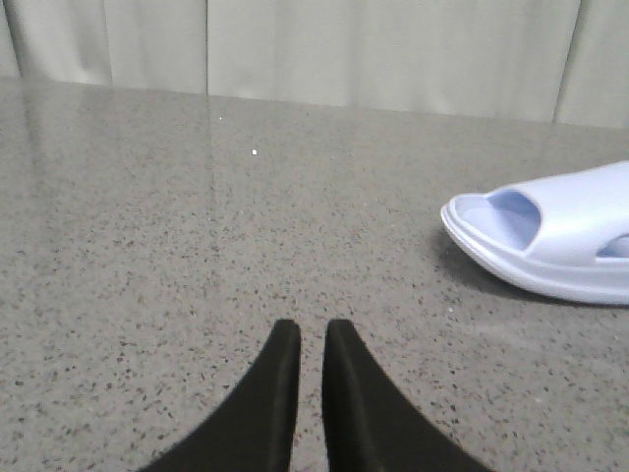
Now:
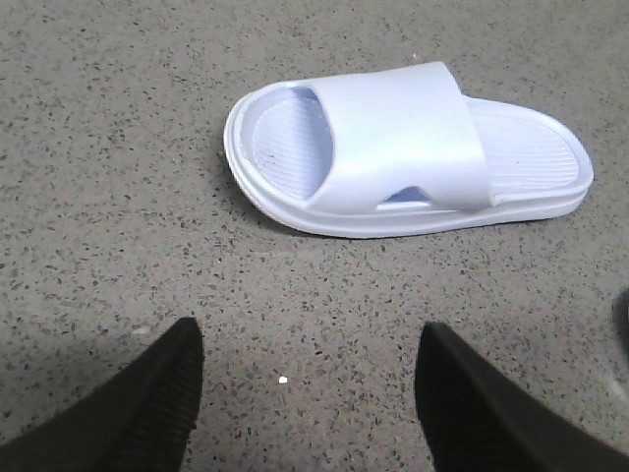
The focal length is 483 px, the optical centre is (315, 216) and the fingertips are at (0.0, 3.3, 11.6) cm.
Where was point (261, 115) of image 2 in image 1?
[467, 210]
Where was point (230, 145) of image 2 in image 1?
[448, 218]
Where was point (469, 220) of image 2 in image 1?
out of view
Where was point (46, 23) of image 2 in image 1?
[302, 186]
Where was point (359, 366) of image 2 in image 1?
[623, 401]
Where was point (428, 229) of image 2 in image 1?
out of view
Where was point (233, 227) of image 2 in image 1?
[457, 290]
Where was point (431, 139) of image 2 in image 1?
out of view
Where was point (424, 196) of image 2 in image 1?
out of view
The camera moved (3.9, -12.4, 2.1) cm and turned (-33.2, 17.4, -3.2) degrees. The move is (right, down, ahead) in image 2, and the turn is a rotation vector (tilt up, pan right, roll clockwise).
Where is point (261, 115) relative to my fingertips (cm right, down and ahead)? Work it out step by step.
Same point in image 1: (467, 210)
Lens distortion: small
Corrected for the turn = (467, 210) rotated by (33.2, -17.4, 3.2) degrees = (334, -95)
Disparity in y = -95 - 115 = -210 px
Pixels from centre = -95 - 216 = -311 px
Depth = (focal length * move down - pixels from centre * move ahead) / disparity = (483 * (-12.4) - (-311) * 2.1) / (-210) = (-5989.2 - (-653.1)) / (-210) = -5336.1 / (-210) = 25.4 cm
Right of the camera = (x - centre x) * depth / focal length = (261 - 315) * 25.4 / 483 = -2.8 cm
Down from the camera = (y - centre y) * depth / focal length = (115 - 216) * 25.4 / 483 = -5.3 cm
From the fingertips = (right, down, depth) - fingertips = (-2.8, -5.3, 25.4) - (0.0, 3.3, 11.6) = (-2.8, -8.6, 13.8) cm
Would closing now pinch that exact spot? no
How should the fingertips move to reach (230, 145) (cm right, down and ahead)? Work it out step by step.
Same point in image 1: (448, 218)
Lens distortion: small
Corrected for the turn = (448, 218) rotated by (33.2, -17.4, 3.2) degrees = (312, -88)
Disparity in y = -88 - 145 = -233 px
Pixels from centre = -88 - 216 = -304 px
Depth = (focal length * move down - pixels from centre * move ahead) / disparity = (483 * (-12.4) - (-304) * 2.1) / (-233) = (-5989.2 - (-638.4)) / (-233) = -5350.8 / (-233) = 23.0 cm
Right of the camera = (x - centre x) * depth / focal length = (230 - 315) * 23.0 / 483 = -4.0 cm
Down from the camera = (y - centre y) * depth / focal length = (145 - 216) * 23.0 / 483 = -3.4 cm
From the fingertips = (right, down, depth) - fingertips = (-4.0, -3.4, 23.0) - (0.0, 3.3, 11.6) = (-4.0, -6.7, 11.4) cm
Would closing now pinch that exact spot? no
